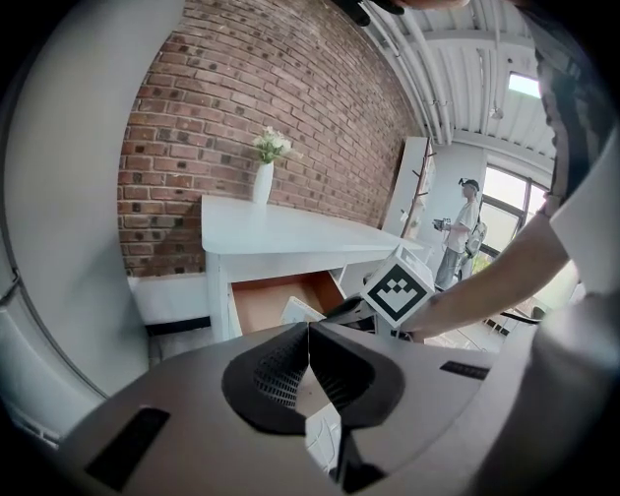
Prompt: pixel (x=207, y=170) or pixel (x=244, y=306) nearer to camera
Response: pixel (x=244, y=306)

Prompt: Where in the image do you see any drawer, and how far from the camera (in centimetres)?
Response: (x=277, y=298), 39.8 cm

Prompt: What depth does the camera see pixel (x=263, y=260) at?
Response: 24.2 cm

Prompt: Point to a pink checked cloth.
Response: not found

